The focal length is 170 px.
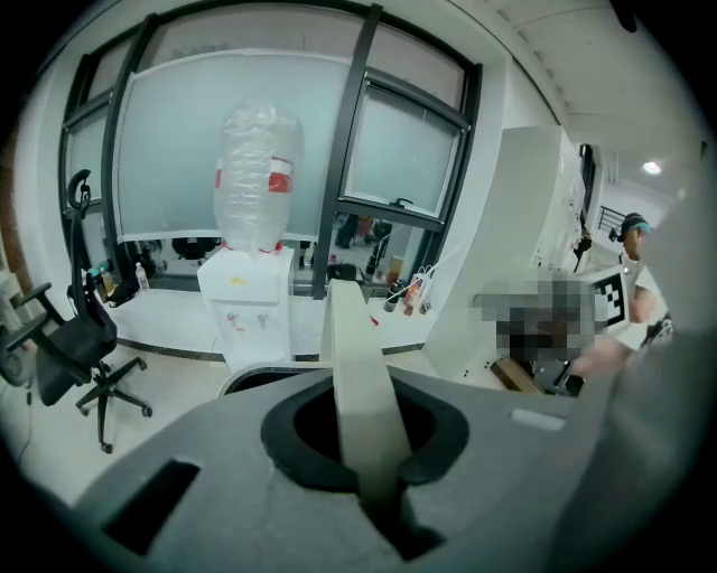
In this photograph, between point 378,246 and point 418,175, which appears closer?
point 418,175

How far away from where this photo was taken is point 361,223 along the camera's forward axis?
1.253 m

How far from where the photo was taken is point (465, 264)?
3.586 feet

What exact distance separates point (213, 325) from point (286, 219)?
479mm

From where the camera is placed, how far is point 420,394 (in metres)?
0.069

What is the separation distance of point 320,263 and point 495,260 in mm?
1122

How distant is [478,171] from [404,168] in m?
0.559

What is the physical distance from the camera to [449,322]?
1.188 meters

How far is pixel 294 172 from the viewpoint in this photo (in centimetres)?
48.6

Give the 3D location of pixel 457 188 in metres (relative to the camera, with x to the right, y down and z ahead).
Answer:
(0.770, -0.742, 1.105)

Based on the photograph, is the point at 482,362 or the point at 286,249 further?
the point at 482,362

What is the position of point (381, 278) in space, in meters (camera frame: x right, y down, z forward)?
(0.224, -0.053, 1.669)

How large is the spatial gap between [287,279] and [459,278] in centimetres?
115.6

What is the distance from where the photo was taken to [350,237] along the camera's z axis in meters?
1.271

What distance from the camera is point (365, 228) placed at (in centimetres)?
129.6

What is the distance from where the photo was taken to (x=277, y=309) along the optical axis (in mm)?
547
